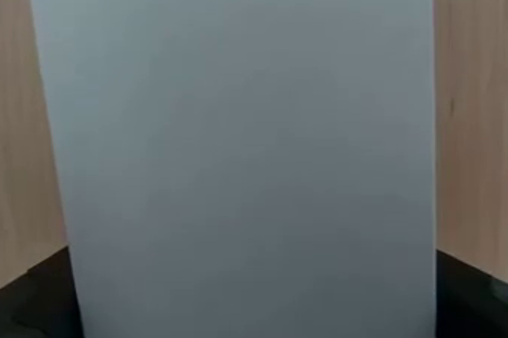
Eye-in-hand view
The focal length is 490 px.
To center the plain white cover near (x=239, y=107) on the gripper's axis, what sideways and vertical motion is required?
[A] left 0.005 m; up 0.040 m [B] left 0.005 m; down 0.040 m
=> [A] left 0.005 m; up 0.040 m
